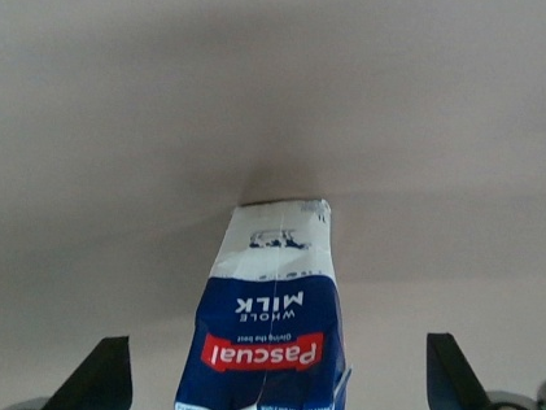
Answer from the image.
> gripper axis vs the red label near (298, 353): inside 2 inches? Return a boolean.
true
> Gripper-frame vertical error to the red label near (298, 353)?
down 1.3 inches
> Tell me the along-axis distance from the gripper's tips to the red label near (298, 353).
2.3 inches
